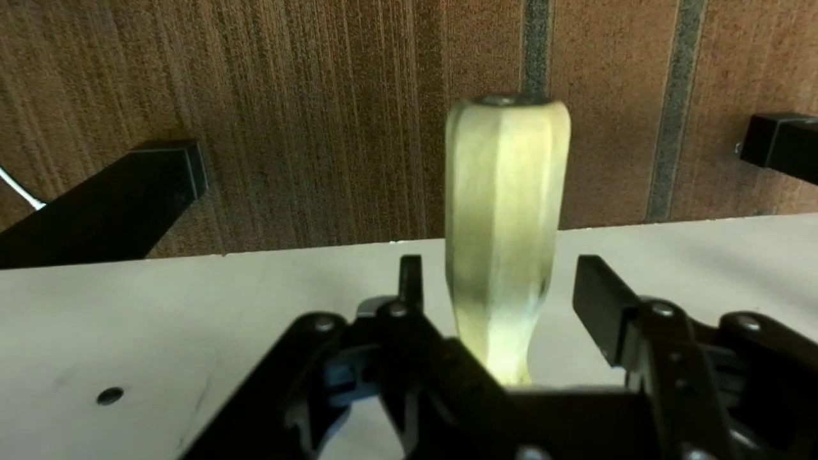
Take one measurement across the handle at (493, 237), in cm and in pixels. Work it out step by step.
Actual size ~ 3.2 cm
Opposite edges: (445, 233), (555, 244)
Apparent size = sqrt((555 - 445)**2 + (244 - 233)**2) = 111 px
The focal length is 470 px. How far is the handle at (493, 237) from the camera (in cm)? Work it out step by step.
Distance from the camera = focal length * actual size / apparent size = 470 * 3.2 / 111 = 13.5 cm
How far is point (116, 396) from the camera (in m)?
0.261
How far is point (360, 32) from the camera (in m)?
0.867
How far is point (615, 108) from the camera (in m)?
0.982
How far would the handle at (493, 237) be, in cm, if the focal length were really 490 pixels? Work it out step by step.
Distance from the camera = focal length * actual size / apparent size = 490 * 3.2 / 111 = 14.1 cm
